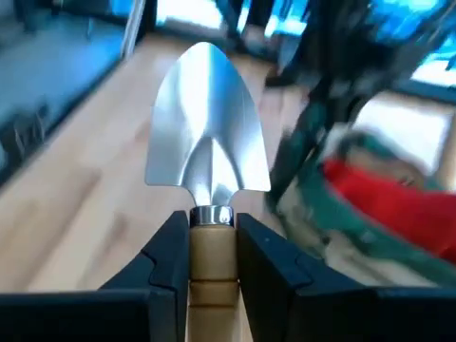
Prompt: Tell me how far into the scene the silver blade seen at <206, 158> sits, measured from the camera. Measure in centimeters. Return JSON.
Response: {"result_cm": 10.7}

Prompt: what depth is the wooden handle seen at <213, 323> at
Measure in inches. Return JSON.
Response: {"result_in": 3.5}

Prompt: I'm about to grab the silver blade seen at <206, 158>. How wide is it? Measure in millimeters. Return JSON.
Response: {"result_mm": 41}

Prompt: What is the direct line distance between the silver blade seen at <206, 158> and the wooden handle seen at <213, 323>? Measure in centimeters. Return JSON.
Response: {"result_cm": 5.2}

